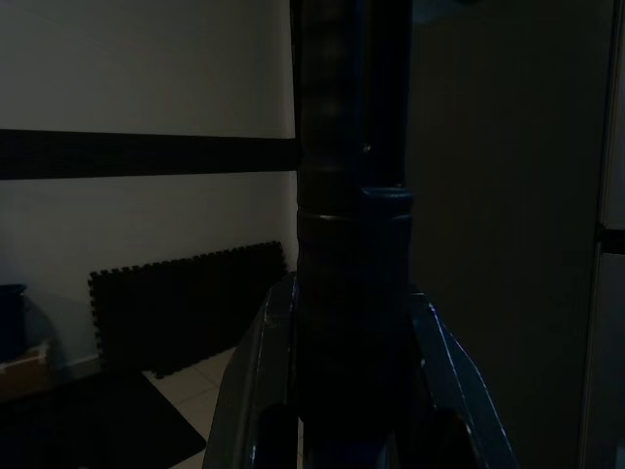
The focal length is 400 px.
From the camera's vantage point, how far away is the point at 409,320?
7.4 cm

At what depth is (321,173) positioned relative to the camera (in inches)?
2.53

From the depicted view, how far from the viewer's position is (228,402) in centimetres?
6.5

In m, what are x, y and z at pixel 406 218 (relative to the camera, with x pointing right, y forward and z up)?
(0.014, 0.066, 0.003)

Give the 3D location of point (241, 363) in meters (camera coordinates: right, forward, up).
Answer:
(-0.014, 0.070, -0.023)

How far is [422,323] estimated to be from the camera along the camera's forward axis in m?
0.073

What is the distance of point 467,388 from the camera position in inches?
2.55

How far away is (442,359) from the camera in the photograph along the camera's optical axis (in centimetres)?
6.8

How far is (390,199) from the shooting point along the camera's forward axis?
0.064 m

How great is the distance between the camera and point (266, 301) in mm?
80

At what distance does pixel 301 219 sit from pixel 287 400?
0.030 m

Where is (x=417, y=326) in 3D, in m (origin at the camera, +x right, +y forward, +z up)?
(0.018, 0.072, -0.017)

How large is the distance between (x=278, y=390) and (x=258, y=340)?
0.011m

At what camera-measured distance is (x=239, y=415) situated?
6.2 centimetres
